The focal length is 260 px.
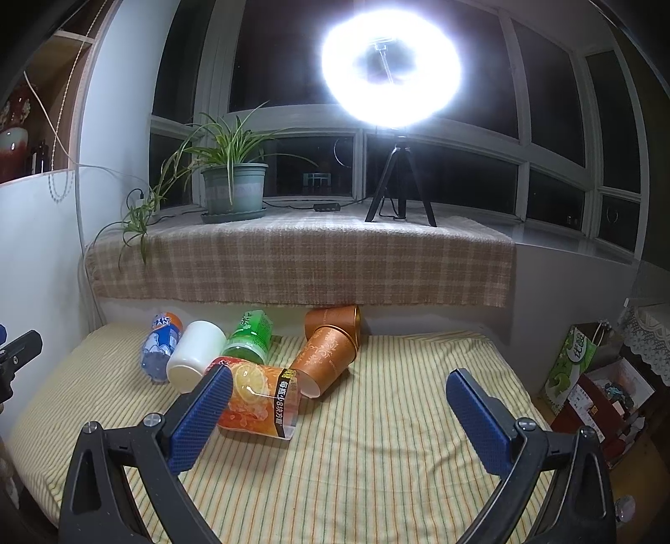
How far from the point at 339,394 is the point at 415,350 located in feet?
0.510

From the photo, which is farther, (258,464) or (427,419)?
(427,419)

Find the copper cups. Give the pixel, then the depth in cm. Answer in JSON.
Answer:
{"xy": [327, 356], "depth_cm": 32.3}

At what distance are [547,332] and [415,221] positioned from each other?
1.503ft

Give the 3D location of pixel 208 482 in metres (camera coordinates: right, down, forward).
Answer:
(-0.133, 0.199, 0.185)

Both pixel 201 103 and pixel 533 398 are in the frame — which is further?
pixel 201 103

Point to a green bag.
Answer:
[574, 364]

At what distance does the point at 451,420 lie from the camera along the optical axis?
0.882 ft

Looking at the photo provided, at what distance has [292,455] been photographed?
236 mm

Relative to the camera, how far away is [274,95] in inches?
36.58

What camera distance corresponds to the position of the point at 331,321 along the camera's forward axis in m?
0.403

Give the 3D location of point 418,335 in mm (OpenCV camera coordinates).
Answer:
(148, 82, 448)

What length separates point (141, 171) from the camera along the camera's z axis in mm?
567

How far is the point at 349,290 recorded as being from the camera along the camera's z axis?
0.433 metres

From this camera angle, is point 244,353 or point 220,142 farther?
point 220,142

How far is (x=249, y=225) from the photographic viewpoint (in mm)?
423

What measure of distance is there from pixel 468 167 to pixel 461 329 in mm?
1008

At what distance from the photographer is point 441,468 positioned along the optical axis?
0.209 m

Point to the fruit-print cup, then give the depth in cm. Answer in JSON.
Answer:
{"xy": [260, 397], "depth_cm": 22.6}

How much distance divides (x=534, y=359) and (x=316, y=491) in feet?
2.121
